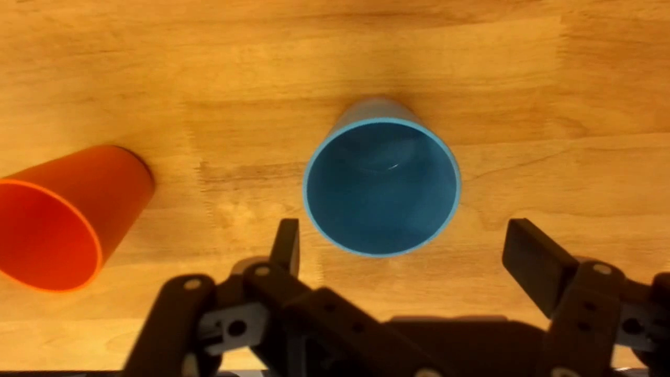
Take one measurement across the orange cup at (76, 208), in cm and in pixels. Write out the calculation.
True span ≈ 8.6 cm
Opposite edges: (76, 152), (76, 288)
Span in the image = 288 - 152 = 136 px
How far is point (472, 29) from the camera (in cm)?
23.0
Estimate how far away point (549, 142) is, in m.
0.257
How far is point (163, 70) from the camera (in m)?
0.256
